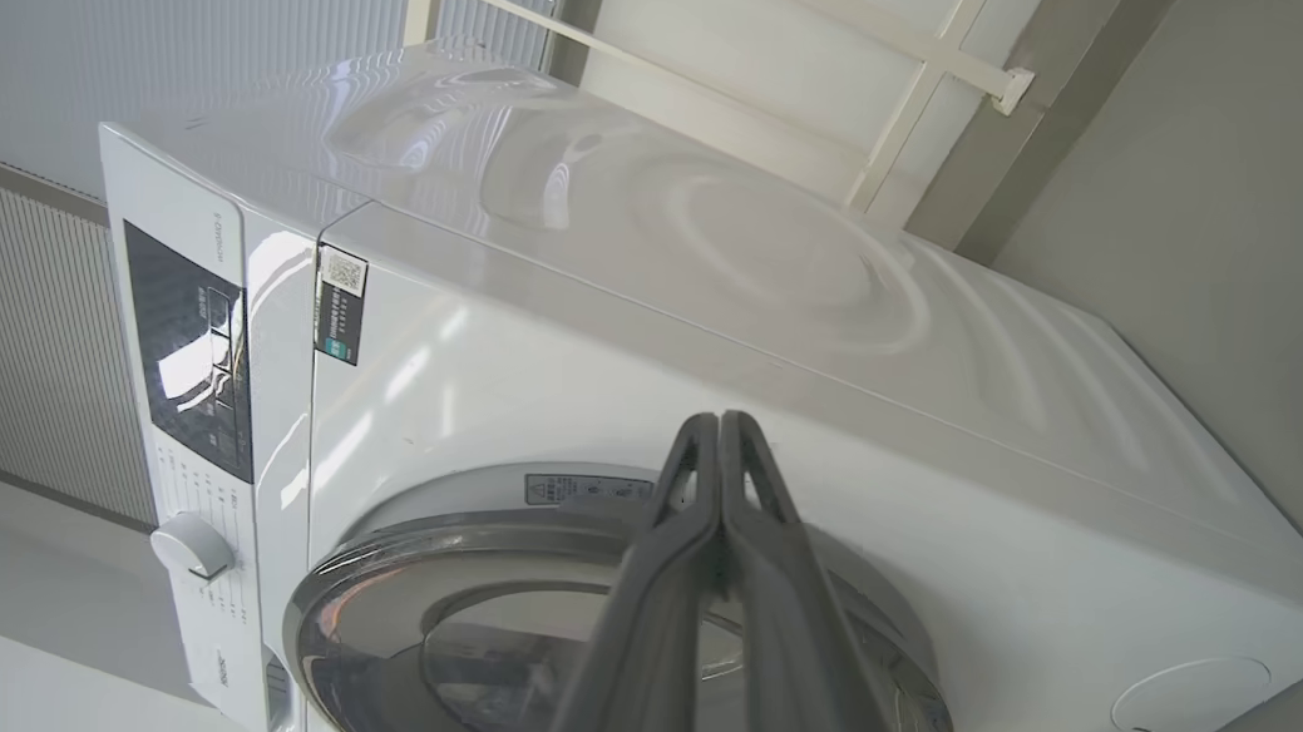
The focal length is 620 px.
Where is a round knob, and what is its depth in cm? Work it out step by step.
Position in the image: (193, 545)
Opposite edges: (164, 521), (217, 574)
Apparent span = sqrt((217 - 164)^2 + (574 - 521)^2) = 75 px
True span ≈ 5.4 cm
Distance from the camera = focal length * true span / apparent span = 620 * 5.4 / 75 = 44.6 cm
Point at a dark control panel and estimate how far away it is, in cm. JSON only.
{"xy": [200, 351], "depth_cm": 34.0}
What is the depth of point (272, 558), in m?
0.437
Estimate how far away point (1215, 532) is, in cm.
37.2
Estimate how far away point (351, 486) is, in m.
0.372
